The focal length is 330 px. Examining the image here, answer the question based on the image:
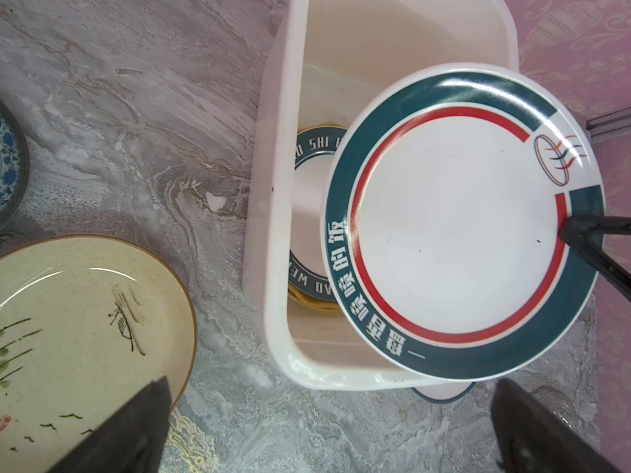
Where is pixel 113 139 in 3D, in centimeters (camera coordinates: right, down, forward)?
(-19.4, -8.8, 32.4)

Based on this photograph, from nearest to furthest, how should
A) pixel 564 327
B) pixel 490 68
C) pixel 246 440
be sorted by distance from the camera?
pixel 490 68 → pixel 564 327 → pixel 246 440

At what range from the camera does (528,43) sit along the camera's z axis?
1.716 ft

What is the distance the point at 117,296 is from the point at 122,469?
10.59 inches

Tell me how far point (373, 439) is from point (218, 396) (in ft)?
0.647

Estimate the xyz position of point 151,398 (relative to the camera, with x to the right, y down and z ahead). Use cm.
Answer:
(-4.3, 3.9, 9.3)

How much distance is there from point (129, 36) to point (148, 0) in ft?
0.146

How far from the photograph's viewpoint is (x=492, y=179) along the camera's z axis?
21.3 centimetres

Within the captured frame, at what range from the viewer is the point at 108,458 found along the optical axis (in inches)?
3.00

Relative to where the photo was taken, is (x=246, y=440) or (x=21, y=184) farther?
(x=246, y=440)

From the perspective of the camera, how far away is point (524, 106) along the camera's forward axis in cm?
19.8

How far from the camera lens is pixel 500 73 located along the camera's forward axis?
0.627ft

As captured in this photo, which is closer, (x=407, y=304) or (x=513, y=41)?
(x=407, y=304)

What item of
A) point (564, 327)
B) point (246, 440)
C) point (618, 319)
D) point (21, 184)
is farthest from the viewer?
point (618, 319)

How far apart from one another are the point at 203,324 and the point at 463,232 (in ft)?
0.861

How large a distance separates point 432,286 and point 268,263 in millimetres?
108

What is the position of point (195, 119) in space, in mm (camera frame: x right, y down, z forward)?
(-128, -118, 355)

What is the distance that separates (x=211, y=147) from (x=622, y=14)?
60.5cm

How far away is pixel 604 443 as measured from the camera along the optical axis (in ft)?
2.132

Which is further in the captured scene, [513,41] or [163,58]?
[163,58]

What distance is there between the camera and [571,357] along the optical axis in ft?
1.935

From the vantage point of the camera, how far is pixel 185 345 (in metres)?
0.318

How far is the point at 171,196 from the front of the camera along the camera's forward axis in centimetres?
34.2
